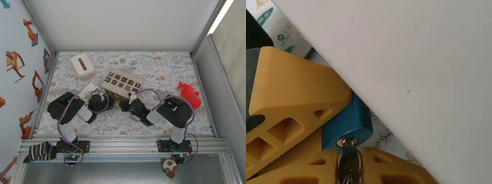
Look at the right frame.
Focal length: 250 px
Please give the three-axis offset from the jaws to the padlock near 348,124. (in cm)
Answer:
0.0 centimetres to the left / 1.2 centimetres up / 0.8 centimetres forward
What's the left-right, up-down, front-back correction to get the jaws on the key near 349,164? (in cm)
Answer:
0.0 centimetres to the left / 0.2 centimetres down / 0.1 centimetres forward
